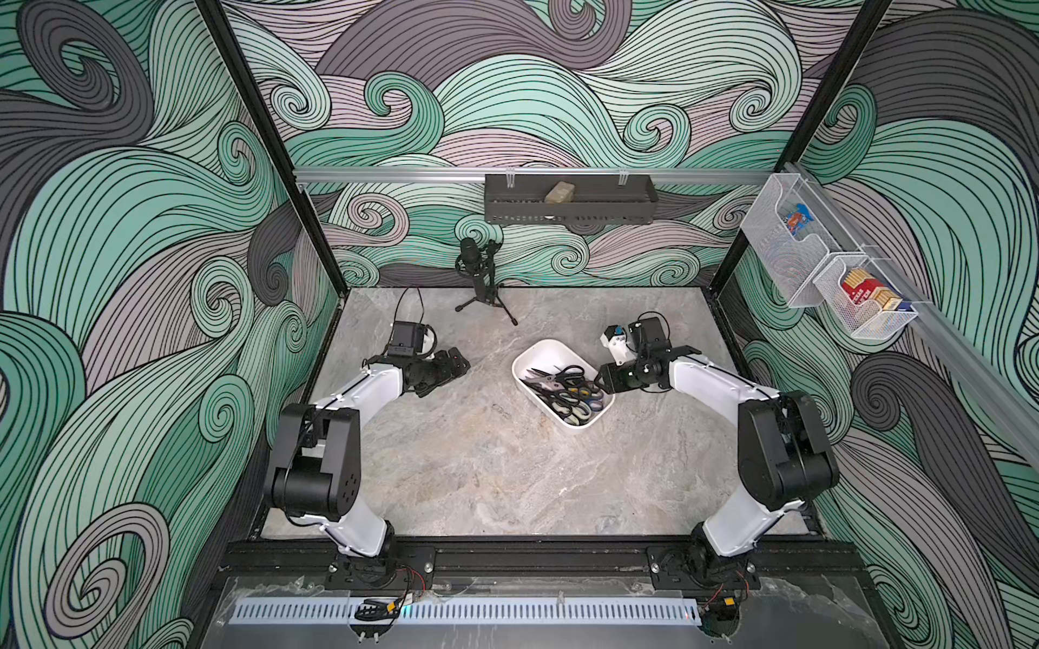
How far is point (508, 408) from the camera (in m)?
0.968
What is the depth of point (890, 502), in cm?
70.7
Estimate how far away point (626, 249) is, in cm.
117.8
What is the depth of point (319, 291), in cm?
115.5
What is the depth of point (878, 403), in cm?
72.8
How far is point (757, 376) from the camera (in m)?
1.077
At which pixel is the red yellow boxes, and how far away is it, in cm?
(862, 287), 67.1 cm
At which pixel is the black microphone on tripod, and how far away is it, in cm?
(477, 258), 98.2 cm
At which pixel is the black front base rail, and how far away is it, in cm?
(530, 561), 76.3 cm
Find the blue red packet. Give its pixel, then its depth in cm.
(800, 215), 85.1 cm
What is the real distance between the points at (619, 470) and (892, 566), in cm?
48.5
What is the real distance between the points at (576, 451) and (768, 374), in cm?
56.7
